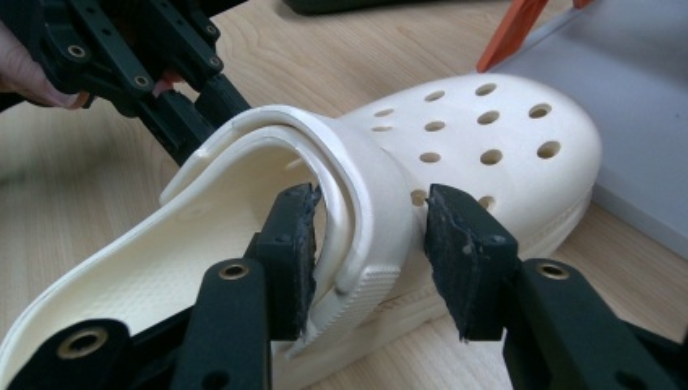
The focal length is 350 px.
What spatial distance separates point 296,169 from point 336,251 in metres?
0.060

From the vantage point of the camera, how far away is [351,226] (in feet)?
0.293

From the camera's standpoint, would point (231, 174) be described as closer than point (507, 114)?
Yes

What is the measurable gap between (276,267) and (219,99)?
0.413 feet

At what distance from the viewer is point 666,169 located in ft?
0.599

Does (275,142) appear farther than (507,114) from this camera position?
No

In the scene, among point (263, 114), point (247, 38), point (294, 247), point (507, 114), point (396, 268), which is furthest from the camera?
point (247, 38)

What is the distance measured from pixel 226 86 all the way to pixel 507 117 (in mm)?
131

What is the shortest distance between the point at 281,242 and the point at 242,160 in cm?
6.2

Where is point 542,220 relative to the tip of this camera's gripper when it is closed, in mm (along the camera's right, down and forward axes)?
(63, 3, 14)

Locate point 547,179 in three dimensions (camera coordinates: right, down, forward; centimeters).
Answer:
(7.2, -0.5, 12.4)

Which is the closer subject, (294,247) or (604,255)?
(294,247)

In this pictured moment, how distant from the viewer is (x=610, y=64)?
0.769 ft

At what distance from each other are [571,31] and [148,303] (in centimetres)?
31.9

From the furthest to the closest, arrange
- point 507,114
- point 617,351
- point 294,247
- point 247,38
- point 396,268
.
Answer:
point 247,38 → point 507,114 → point 396,268 → point 294,247 → point 617,351

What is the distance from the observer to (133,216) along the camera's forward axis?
0.227m

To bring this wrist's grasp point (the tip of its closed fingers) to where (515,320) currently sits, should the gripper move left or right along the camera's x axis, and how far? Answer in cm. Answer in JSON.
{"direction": "right", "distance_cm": 2.5}

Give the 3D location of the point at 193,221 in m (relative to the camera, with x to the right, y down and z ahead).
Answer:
(-0.059, 0.011, 0.140)

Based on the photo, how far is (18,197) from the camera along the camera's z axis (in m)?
0.255

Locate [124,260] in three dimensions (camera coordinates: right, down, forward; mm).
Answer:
(-85, 26, 136)

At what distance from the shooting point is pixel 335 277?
0.089 metres

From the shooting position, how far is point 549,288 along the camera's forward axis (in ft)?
0.206

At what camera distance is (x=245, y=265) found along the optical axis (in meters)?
0.069

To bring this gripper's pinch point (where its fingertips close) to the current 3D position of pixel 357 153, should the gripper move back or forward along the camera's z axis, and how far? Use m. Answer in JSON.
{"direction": "back", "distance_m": 0.017}

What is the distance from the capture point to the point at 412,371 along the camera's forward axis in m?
0.153

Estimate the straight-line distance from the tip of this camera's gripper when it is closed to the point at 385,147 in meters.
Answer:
0.038

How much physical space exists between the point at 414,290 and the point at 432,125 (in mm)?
72
